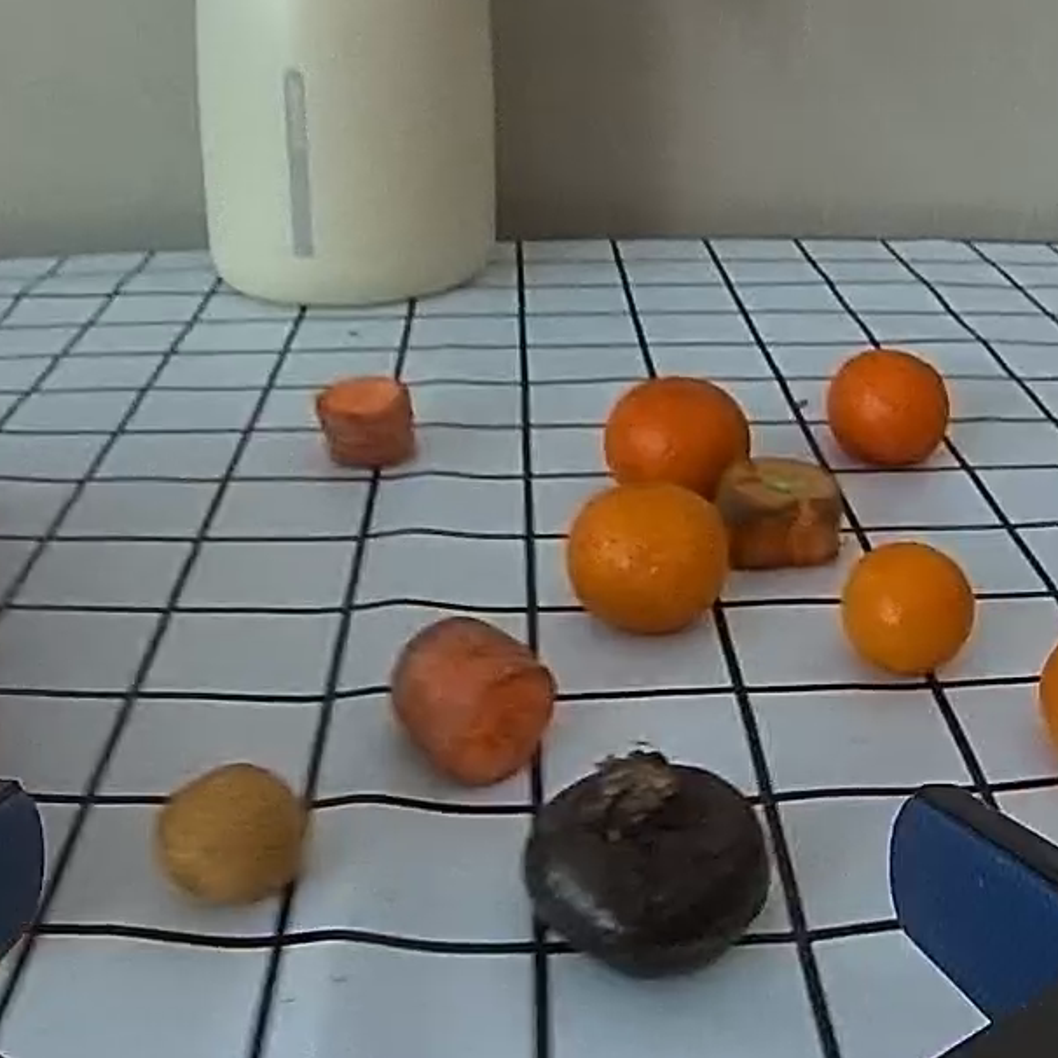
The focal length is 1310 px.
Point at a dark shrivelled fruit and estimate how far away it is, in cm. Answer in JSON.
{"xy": [645, 859], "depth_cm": 21.0}
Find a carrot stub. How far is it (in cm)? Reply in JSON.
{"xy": [474, 699], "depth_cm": 25.6}
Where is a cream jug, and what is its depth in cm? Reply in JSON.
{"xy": [346, 9], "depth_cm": 51.0}
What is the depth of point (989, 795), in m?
0.254
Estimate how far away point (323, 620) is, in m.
0.328
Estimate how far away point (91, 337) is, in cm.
53.5
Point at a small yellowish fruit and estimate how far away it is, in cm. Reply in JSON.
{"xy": [233, 831], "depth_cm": 22.4}
